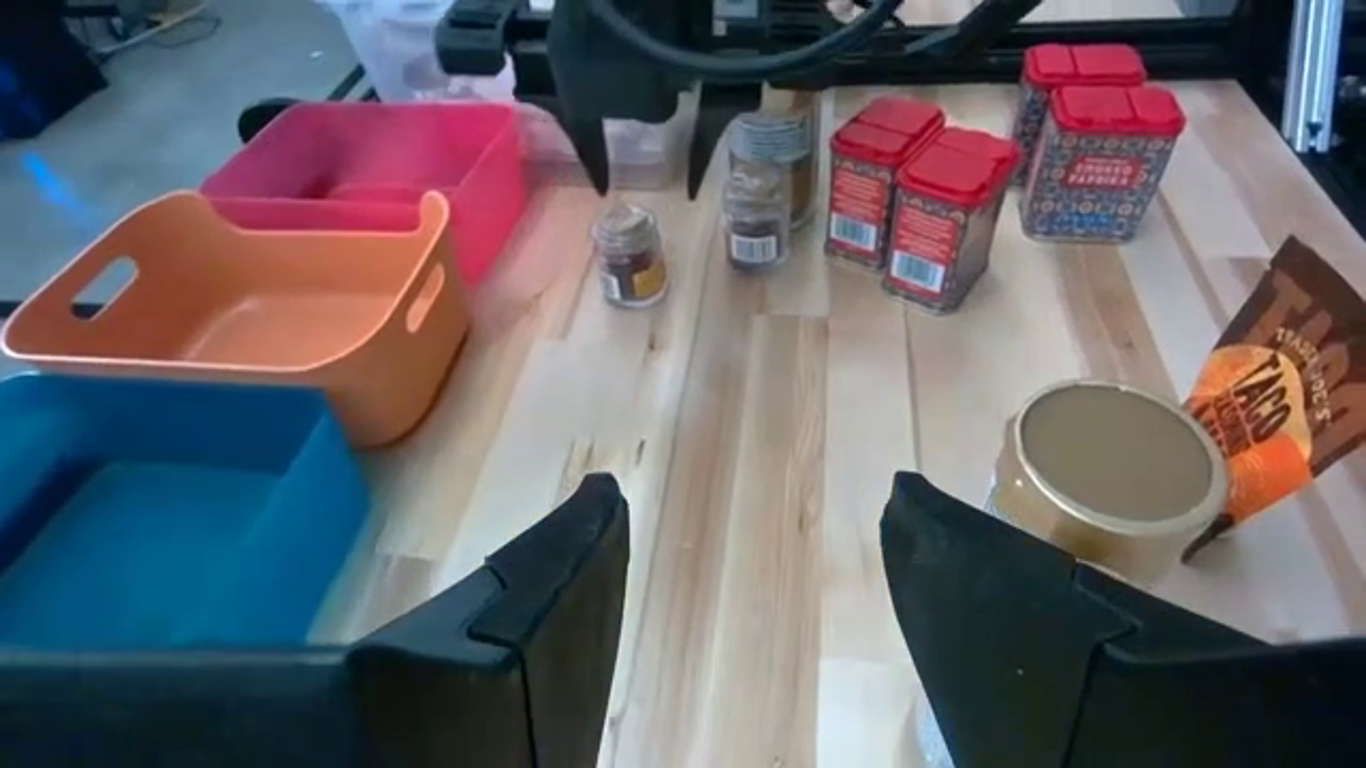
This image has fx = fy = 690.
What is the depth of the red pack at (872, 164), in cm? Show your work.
Actual size ≈ 10.1 cm
Edges: (834, 257), (900, 99)
Size in pixels = sqrt((900 - 834)^2 + (257 - 99)^2) = 171 px
Depth = focal length * actual size / size in pixels = 690 * 10.1 / 171 = 40.8 cm
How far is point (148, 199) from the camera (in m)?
2.366
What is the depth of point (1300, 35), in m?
0.505
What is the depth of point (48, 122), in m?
2.855
